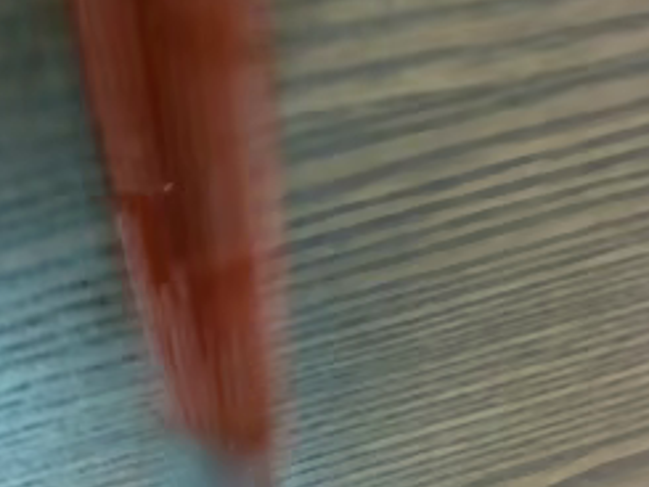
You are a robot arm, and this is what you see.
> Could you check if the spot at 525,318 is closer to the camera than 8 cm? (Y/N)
N
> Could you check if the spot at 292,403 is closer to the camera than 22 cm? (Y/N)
Y
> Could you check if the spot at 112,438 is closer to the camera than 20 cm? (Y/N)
Y
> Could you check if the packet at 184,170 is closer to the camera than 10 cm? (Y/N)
N
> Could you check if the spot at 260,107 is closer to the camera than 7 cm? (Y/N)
N
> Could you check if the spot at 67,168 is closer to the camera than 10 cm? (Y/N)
N
